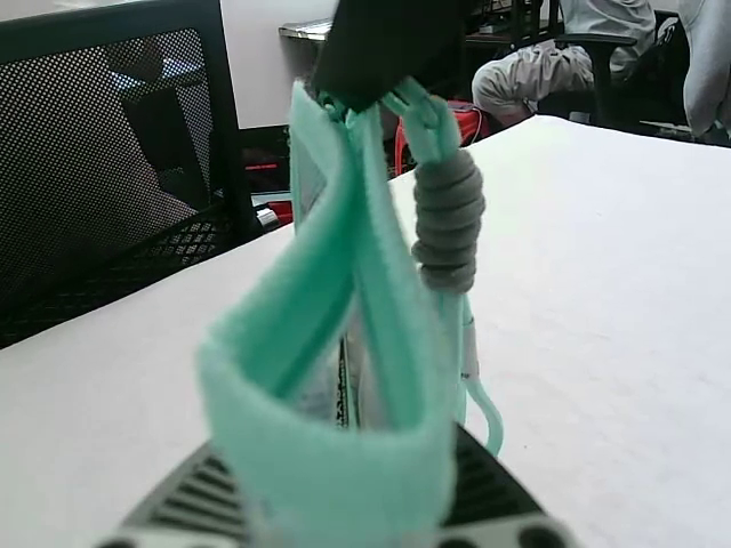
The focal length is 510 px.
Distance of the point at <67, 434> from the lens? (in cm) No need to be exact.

about 32 centimetres

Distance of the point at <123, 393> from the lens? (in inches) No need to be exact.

about 13 inches

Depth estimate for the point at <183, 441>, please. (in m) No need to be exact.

about 0.29 metres

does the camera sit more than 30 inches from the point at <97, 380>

no

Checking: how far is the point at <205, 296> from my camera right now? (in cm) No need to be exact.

about 41 centimetres

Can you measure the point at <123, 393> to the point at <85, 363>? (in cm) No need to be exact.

about 6 centimetres

